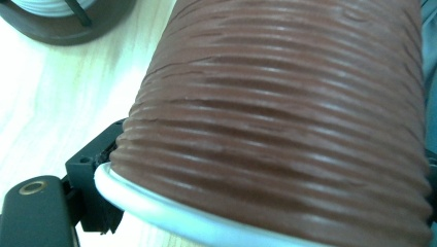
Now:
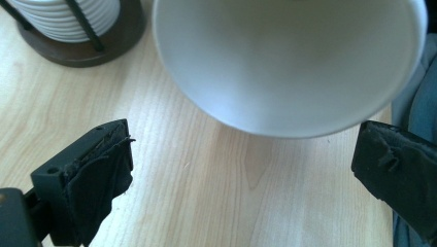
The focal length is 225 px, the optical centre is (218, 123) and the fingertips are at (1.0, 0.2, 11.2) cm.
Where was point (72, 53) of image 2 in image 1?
[56, 29]
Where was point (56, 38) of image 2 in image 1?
[35, 12]
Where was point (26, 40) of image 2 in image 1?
[2, 15]
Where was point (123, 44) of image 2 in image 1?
[112, 17]
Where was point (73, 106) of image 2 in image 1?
[64, 90]
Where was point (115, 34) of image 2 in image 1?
[103, 5]
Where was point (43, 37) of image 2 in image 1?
[21, 11]
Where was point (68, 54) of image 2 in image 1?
[51, 30]
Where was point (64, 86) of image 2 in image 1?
[51, 68]
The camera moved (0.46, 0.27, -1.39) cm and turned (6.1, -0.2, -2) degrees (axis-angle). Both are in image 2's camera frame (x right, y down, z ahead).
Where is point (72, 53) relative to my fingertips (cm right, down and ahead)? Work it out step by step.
Same point in image 1: (56, 29)
Lens distortion: small
With the camera's turn undone = (56, 29) rotated by (-6.1, 0.2, 2) degrees = (66, 51)
Disparity in x = 66 - 72 = -6 px, too small to triangulate
Depth by eye ~ 19.1 cm
Right of the camera ~ -12.6 cm
Down from the camera ~ -6.1 cm
From the fingertips = (right, down, depth) - fingertips = (-12.6, -6.1, 19.1) - (1.0, 0.2, 11.2) = (-13.6, -6.3, 7.9) cm
Is that point where the fingertips would close? no
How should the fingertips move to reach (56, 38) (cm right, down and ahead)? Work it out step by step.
Same point in image 1: (35, 12)
Lens distortion: small
With the camera's turn undone = (35, 12) rotated by (-6.1, 0.2, 2) degrees = (48, 35)
Disparity in x = 48 - 56 = -8 px, too small to triangulate
Depth by eye ~ 18.8 cm
Right of the camera ~ -13.8 cm
Down from the camera ~ -7.2 cm
From the fingertips = (right, down, depth) - fingertips = (-13.8, -7.2, 18.8) - (1.0, 0.2, 11.2) = (-14.8, -7.4, 7.6) cm
Is that point where the fingertips would close? no
